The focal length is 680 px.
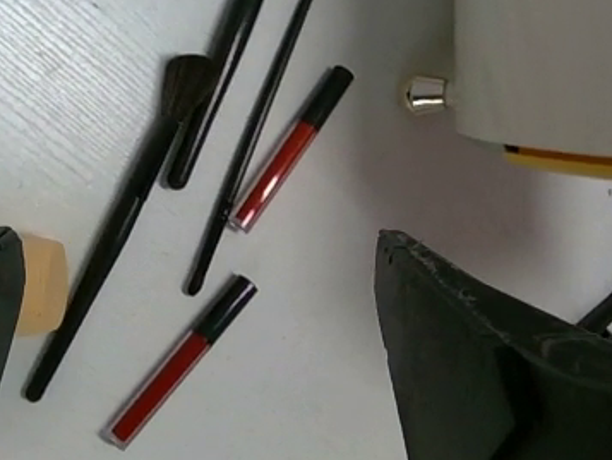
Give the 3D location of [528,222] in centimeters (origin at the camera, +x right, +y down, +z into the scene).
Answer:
(15.9, -0.7, 50.9)

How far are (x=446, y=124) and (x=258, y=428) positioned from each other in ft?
0.713

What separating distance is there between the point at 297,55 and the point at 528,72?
11.7 cm

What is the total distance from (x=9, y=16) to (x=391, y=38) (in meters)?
0.218

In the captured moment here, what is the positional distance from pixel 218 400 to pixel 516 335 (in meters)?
0.299

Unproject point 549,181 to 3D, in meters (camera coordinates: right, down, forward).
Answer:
(0.176, -0.037, 0.514)

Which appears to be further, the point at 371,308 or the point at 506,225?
the point at 506,225

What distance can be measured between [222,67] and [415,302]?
0.221 meters

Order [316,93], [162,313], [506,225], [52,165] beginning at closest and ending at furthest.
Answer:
[52,165]
[162,313]
[316,93]
[506,225]

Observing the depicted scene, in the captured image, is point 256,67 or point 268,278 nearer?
point 256,67

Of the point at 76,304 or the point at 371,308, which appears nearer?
the point at 76,304

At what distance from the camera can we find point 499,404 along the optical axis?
0.288ft

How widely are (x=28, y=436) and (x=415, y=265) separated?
0.252 meters

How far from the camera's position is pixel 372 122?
1.302ft

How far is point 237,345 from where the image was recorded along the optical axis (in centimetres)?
37.0

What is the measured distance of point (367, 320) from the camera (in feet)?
1.400

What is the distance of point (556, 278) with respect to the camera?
21.38 inches

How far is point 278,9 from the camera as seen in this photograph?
1.117ft

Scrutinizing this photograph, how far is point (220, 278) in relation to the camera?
1.162ft

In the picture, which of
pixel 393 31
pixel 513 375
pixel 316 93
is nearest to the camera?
pixel 513 375

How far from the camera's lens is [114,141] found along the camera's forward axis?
30.1 centimetres

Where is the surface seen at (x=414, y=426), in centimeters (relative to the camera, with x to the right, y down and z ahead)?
(1.9, 3.5, 12.9)

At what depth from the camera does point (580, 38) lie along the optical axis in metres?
0.275
